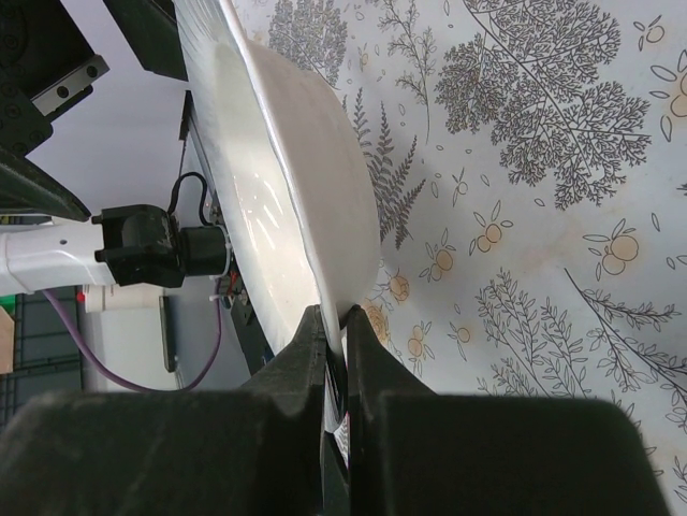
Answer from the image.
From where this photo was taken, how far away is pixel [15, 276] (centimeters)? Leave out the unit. 41.0
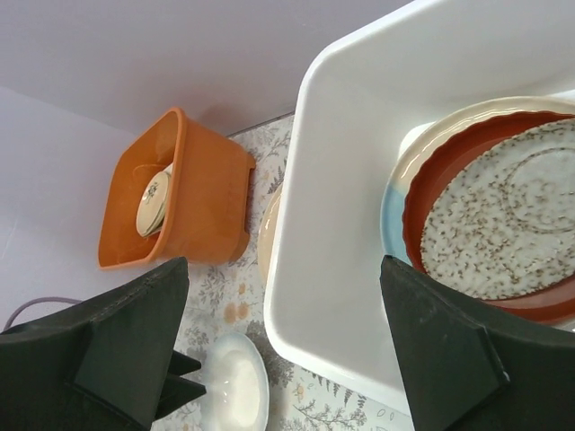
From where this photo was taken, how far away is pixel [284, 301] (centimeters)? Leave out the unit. 31.0
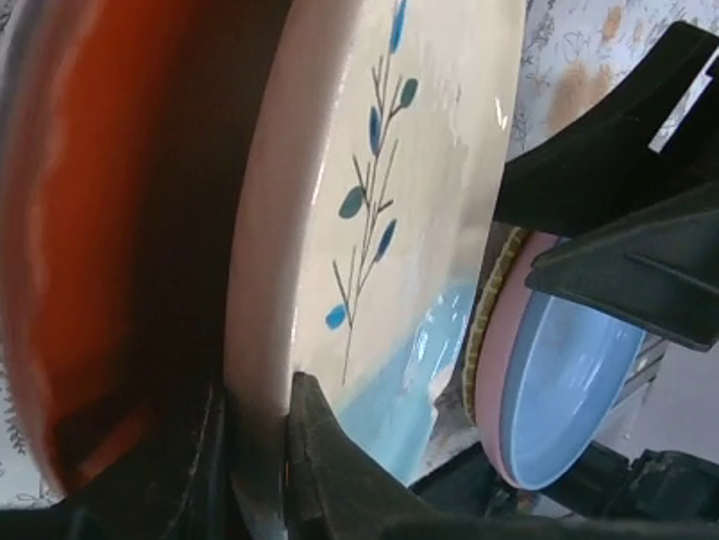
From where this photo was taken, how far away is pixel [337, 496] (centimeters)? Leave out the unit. 8.0
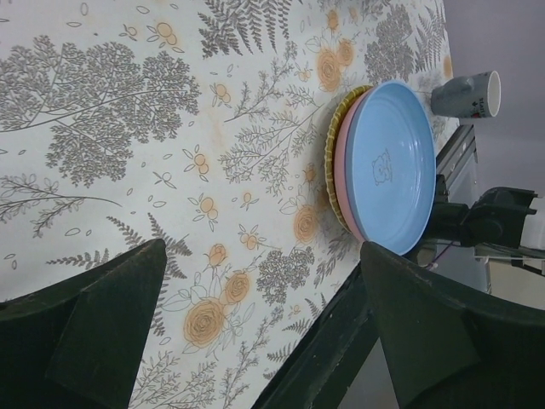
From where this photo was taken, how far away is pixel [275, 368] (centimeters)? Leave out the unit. 34.3
